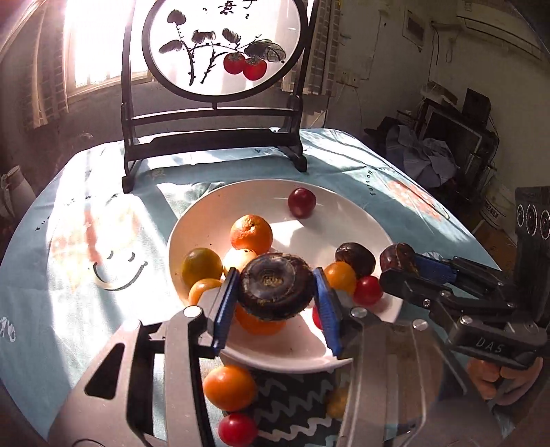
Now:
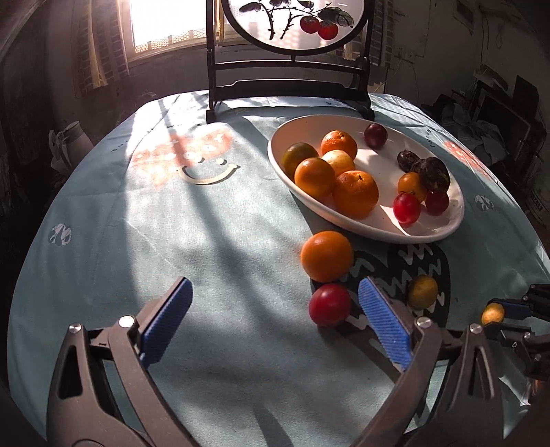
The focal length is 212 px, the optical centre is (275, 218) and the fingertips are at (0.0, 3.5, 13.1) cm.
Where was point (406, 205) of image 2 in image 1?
[323, 318]
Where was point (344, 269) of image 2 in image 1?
[249, 400]
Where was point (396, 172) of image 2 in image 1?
[324, 250]
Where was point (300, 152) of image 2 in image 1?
[199, 259]
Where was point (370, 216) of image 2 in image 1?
[283, 328]
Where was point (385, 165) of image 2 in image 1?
[311, 242]
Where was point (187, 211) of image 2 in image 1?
[101, 325]
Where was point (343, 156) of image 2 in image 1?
[247, 261]
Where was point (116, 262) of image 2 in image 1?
[55, 372]
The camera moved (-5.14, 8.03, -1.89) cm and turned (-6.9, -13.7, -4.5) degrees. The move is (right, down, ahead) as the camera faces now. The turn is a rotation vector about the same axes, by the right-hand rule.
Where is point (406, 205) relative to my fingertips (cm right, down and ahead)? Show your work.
Match in image 1: (323, 318)
Lens distortion: too large to triangulate
Depth ~ 17.4 cm
Right of the camera ~ 12.6 cm
Down from the camera ~ -1.2 cm
From the fingertips = (right, down, depth) - fingertips = (12.6, -1.2, 17.4) - (0.0, 3.5, 13.1) = (12.6, -4.7, 4.3) cm
Between the fingers? no
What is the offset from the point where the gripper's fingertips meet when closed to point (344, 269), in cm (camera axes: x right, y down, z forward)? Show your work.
Match in image 1: (249, 400)
Lens distortion: too large to triangulate
Depth ~ 14.4 cm
Right of the camera ~ 5.0 cm
Down from the camera ~ 3.7 cm
From the fingertips = (right, down, depth) - fingertips = (5.0, 3.7, 14.4) - (0.0, 3.5, 13.1) = (5.0, 0.2, 1.3) cm
Between the fingers? no
